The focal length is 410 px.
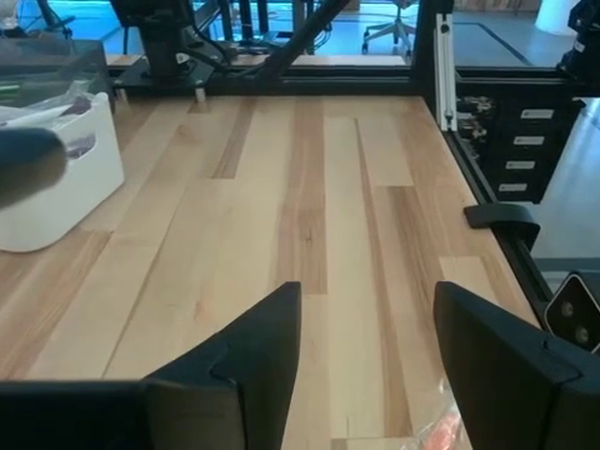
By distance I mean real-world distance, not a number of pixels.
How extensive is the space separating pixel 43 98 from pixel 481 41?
12.733 feet

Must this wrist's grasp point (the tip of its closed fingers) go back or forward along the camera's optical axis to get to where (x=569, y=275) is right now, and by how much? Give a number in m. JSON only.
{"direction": "forward", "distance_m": 0.115}

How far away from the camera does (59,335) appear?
0.272 m

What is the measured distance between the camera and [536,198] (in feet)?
2.088

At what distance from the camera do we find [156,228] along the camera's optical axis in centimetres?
35.5

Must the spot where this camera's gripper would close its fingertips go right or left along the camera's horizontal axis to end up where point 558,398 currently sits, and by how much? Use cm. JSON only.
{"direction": "right", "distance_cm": 1.7}

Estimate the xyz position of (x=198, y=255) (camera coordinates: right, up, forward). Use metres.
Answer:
(-0.079, -0.024, 0.325)

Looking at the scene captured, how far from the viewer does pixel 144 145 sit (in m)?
0.473

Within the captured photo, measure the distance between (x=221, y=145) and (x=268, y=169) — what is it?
3.08 inches

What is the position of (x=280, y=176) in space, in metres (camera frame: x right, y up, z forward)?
(-0.018, 0.048, 0.410)

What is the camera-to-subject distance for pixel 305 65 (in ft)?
1.969

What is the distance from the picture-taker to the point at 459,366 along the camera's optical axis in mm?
86

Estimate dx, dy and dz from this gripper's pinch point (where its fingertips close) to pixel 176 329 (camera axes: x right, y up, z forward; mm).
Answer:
(-100, -48, 163)

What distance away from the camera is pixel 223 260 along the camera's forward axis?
0.320 meters

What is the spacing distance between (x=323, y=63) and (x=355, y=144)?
0.246 m

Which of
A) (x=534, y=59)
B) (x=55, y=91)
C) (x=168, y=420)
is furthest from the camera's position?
(x=534, y=59)

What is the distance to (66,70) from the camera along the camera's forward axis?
0.464 m

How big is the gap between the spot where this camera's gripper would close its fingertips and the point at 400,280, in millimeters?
194

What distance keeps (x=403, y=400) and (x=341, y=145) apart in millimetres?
303

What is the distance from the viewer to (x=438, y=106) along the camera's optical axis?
0.493m

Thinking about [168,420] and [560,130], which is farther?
[560,130]

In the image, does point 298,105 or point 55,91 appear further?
point 298,105

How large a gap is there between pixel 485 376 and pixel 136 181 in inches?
15.64

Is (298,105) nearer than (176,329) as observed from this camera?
No

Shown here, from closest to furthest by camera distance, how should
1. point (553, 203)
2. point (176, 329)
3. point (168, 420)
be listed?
point (168, 420)
point (176, 329)
point (553, 203)

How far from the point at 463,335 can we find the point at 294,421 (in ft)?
0.528

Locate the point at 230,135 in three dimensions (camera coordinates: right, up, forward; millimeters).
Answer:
(-80, 105, 487)
